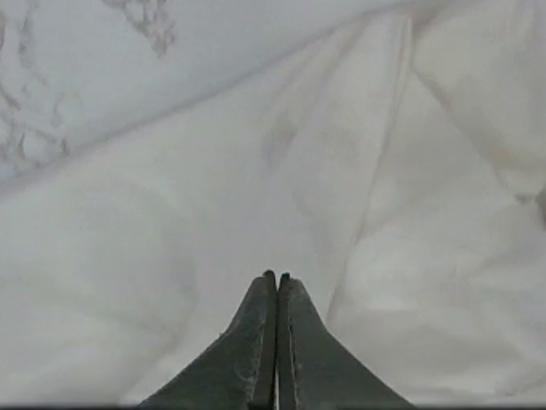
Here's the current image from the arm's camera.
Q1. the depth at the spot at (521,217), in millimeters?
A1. 258 millimeters

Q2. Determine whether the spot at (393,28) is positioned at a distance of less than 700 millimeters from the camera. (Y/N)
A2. Y

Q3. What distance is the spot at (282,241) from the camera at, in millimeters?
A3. 279 millimeters

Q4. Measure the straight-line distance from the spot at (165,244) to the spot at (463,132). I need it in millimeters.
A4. 142 millimeters

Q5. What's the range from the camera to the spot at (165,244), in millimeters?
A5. 290 millimeters

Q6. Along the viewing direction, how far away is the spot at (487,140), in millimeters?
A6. 263 millimeters

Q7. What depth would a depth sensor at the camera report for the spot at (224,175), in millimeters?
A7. 287 millimeters

